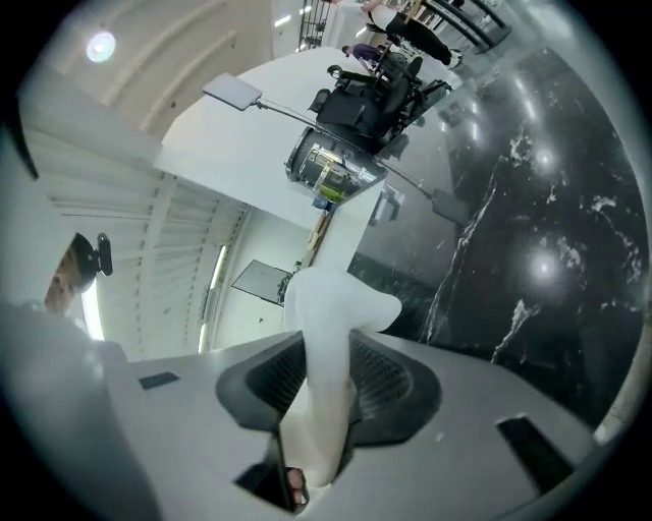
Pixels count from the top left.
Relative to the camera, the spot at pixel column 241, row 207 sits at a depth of 15 ft.
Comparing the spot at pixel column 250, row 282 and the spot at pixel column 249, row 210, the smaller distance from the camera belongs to the spot at pixel column 250, row 282.
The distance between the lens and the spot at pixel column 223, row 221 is 13 ft.
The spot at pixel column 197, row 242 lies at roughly 10 ft from the camera.
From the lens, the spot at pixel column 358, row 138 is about 5 ft away.
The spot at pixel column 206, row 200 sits 10 ft from the camera.
